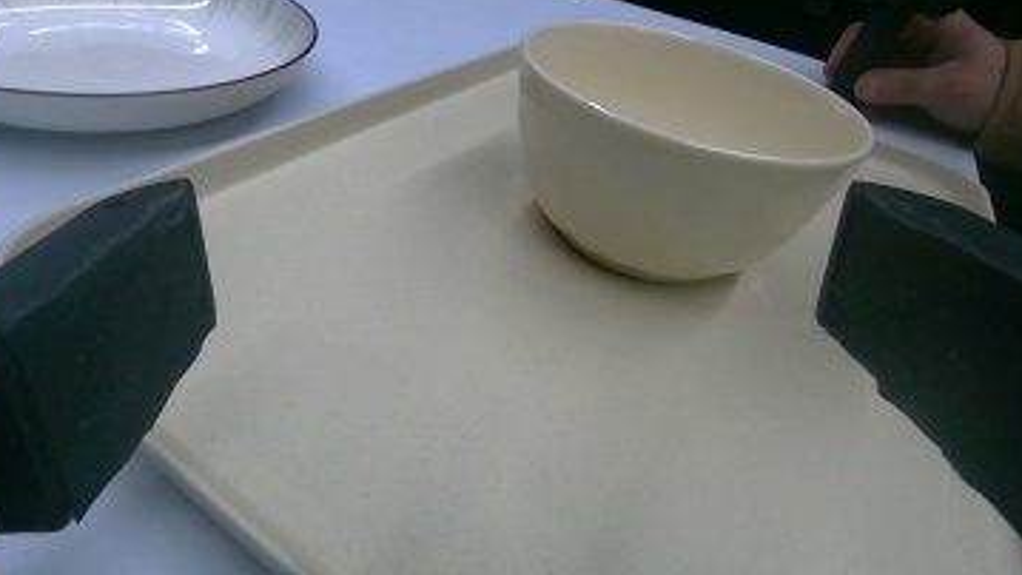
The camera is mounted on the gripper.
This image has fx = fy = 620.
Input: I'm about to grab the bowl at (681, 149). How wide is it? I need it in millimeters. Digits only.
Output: 97
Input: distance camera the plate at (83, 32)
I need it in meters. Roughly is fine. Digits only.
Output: 0.31
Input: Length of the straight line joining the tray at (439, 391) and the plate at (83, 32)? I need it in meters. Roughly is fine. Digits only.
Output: 0.27
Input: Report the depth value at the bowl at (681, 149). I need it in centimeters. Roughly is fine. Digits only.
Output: 17
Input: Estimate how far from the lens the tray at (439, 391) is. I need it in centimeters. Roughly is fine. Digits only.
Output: 16
